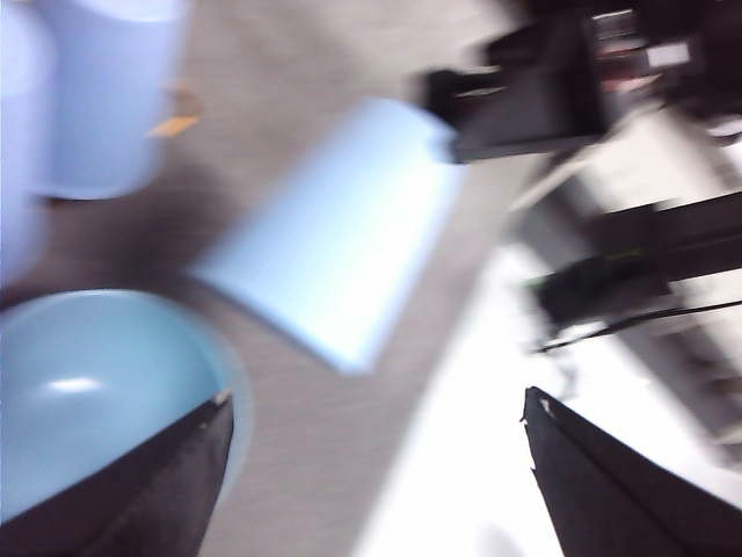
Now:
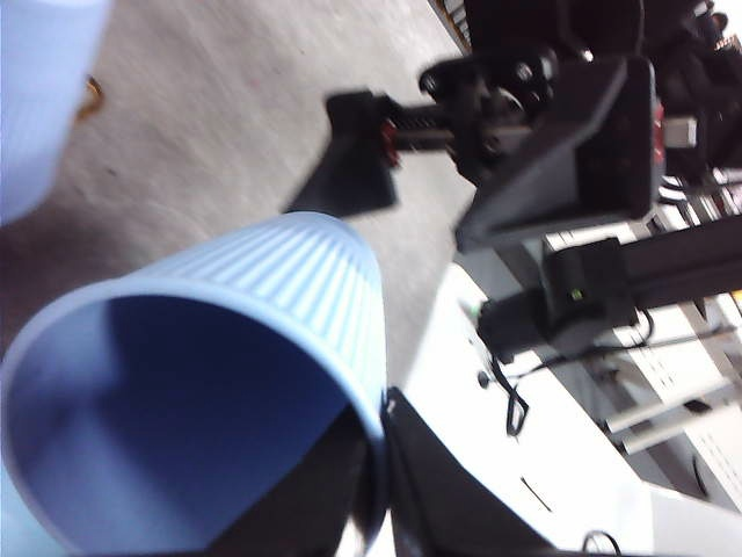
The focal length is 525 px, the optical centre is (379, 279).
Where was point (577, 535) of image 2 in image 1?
hidden
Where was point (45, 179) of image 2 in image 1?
[159, 155]
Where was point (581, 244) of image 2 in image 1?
[629, 204]
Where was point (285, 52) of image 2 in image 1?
[347, 62]
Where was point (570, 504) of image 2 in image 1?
hidden
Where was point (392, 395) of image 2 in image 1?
on the gripper
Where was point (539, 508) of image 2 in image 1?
hidden
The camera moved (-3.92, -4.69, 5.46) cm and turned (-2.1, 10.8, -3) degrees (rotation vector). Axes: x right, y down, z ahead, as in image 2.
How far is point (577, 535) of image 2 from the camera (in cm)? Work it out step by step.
In image 1: hidden, so can't triangulate
Depth by eye ≈ 53.8 cm
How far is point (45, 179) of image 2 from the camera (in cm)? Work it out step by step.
In image 1: (159, 155)
Lens distortion: small
Without the rotation = (159, 155) rotated by (2.1, -10.8, 3) degrees = (36, 105)
Shift in y = 105 − 179 = -74 px
Pixels from centre = 105 − 279 = -174 px
Depth = (focal length × move down − pixels from centre × move ahead) ÷ shift = (525 × (-4.69) − (-174) × 5.46) ÷ (-74) = (-2462.25 − (-950.04)) ÷ (-74) = -1512.21 ÷ (-74) = 20.4 cm
